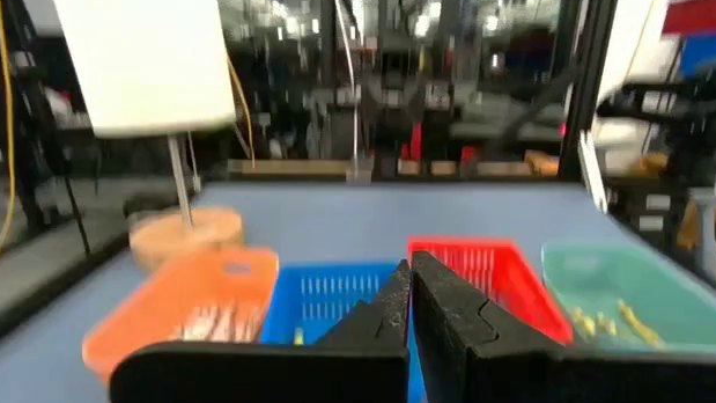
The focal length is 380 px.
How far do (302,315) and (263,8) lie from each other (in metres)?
3.361

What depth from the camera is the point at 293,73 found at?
10.840 feet

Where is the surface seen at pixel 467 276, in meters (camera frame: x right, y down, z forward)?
(0.110, 0.075, 0.372)

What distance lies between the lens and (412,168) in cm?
77.9

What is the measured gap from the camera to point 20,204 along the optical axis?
8.150 feet

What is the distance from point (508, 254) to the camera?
0.367 m

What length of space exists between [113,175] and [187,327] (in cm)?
406.8

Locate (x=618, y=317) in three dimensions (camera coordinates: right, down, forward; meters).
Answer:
(0.251, 0.112, 0.351)

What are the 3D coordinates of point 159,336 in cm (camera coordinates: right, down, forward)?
(-17.4, 11.8, 32.9)

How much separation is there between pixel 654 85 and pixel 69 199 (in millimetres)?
3625

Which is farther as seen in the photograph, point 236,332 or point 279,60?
point 279,60

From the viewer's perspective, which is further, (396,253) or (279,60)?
(279,60)

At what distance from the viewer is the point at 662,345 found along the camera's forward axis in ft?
1.024

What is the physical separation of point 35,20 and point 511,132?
2874 millimetres

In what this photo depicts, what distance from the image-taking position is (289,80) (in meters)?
3.322

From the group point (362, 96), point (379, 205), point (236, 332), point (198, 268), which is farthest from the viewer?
point (379, 205)

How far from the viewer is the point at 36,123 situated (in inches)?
82.11

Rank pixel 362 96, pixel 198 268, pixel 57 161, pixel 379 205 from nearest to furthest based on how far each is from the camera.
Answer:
pixel 198 268
pixel 362 96
pixel 379 205
pixel 57 161

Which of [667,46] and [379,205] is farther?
[667,46]

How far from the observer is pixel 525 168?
2.674 feet

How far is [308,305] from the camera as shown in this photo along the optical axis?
0.361 meters

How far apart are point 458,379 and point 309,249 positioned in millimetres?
449

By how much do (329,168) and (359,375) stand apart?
792 mm
